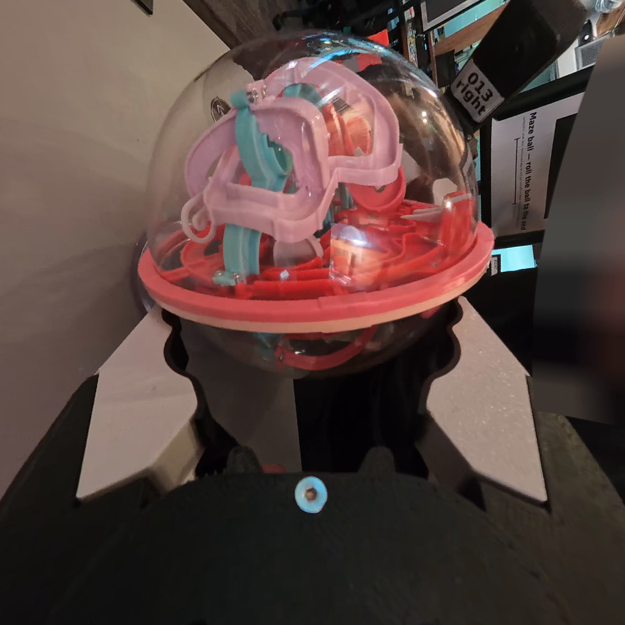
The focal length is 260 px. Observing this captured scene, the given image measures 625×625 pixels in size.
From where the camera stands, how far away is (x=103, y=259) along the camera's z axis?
0.495 ft

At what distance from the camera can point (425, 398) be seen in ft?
0.235

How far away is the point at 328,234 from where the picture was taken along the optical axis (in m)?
0.083

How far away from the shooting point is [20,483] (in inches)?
2.14

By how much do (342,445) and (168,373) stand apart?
1.075 feet

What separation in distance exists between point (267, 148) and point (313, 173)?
1.7cm

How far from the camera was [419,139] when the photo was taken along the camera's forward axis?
91 mm

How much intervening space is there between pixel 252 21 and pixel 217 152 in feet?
6.839

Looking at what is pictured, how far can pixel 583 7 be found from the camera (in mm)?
149

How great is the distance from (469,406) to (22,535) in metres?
0.098

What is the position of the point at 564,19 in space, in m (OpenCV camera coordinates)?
(0.144, -0.167, 0.150)

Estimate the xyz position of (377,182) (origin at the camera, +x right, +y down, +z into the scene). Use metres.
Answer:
(0.021, -0.042, 0.086)

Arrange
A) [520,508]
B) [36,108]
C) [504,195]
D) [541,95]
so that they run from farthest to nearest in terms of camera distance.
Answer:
[504,195] → [541,95] → [36,108] → [520,508]

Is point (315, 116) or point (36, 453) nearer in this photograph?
point (36, 453)

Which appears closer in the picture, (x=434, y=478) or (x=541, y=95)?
(x=434, y=478)

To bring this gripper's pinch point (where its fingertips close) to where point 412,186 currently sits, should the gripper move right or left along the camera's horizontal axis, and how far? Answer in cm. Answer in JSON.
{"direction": "right", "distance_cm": 3.4}

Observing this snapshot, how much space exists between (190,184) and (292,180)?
0.125 ft

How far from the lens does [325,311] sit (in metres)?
0.076

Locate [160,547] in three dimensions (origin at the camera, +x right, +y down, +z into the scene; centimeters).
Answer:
(-2.5, 3.8, 4.3)

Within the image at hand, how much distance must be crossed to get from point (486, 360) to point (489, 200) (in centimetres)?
49.5

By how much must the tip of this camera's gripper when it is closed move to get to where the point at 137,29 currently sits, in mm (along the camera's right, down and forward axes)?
(-120, -179, 29)

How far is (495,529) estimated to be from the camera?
0.045 meters

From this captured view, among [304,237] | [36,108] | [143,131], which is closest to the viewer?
[304,237]

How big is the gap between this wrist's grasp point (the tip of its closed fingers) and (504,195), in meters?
0.474

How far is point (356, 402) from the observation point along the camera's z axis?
0.368 meters

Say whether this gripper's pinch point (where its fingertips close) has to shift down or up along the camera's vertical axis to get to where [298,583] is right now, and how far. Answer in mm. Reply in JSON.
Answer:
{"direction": "down", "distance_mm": 56}

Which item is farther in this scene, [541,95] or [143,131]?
[541,95]
